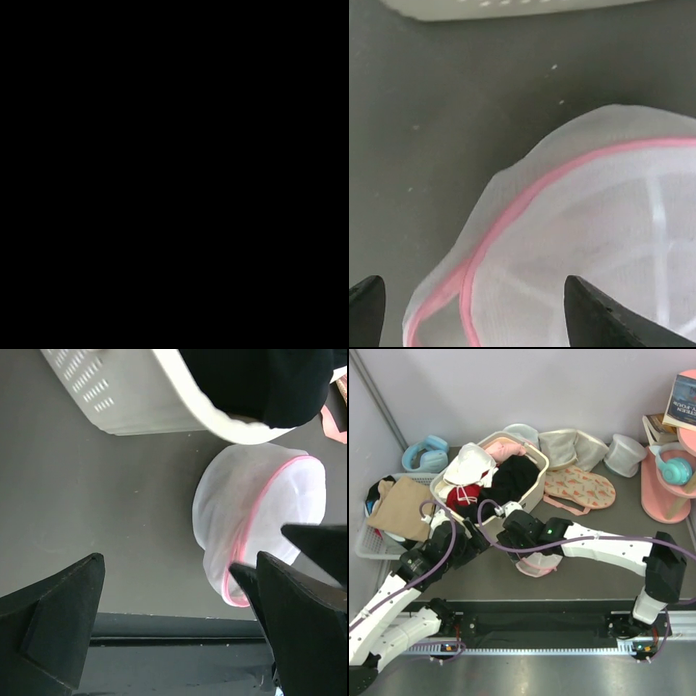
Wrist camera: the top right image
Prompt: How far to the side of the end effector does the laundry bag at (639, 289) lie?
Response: right by 64 mm

